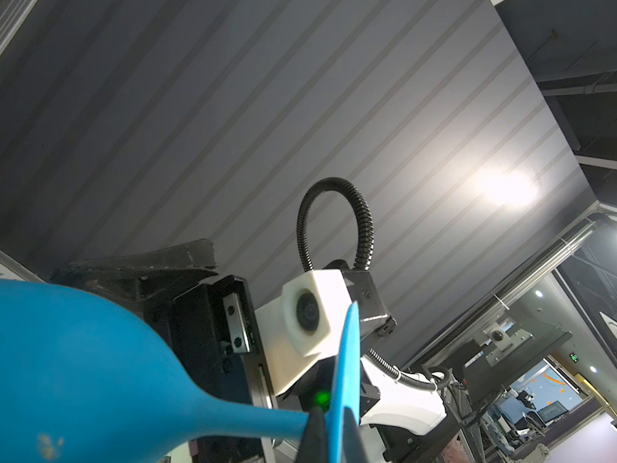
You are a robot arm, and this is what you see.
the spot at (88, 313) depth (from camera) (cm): 12
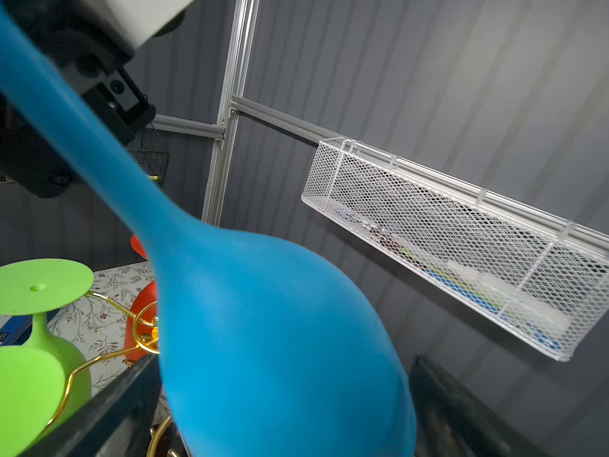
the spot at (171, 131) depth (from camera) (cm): 65
